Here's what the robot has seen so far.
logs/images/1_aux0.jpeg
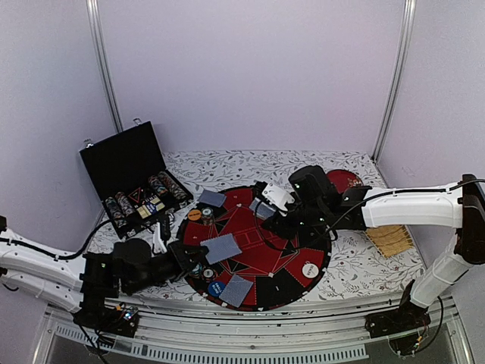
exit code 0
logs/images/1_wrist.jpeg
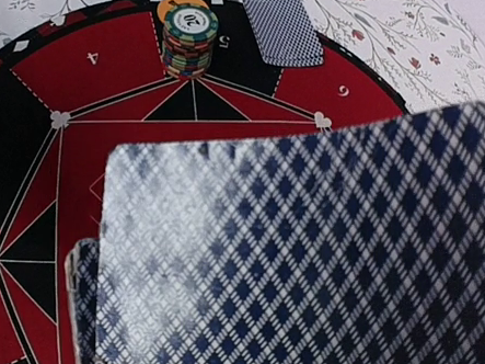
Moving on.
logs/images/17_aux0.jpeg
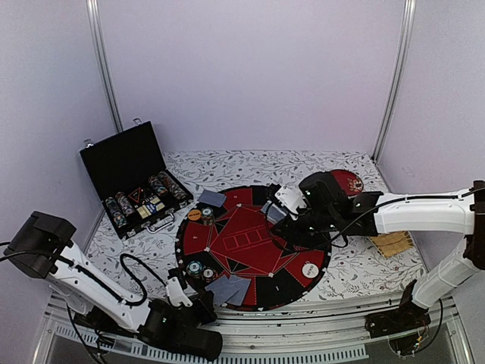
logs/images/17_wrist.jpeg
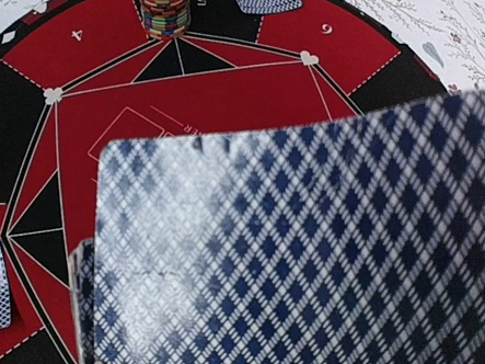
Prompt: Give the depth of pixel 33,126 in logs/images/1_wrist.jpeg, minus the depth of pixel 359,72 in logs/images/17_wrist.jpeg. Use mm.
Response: -59

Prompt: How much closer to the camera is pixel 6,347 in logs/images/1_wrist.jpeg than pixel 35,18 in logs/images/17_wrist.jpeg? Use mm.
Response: 91

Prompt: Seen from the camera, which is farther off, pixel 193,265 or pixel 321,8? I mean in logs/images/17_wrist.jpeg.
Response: pixel 321,8

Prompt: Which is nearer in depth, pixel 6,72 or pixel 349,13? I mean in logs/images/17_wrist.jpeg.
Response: pixel 6,72

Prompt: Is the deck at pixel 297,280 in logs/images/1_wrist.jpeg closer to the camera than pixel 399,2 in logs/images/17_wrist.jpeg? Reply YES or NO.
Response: YES.

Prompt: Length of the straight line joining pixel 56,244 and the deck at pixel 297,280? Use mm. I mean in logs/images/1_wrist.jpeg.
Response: 215

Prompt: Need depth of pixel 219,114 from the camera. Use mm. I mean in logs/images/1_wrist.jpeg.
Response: 282

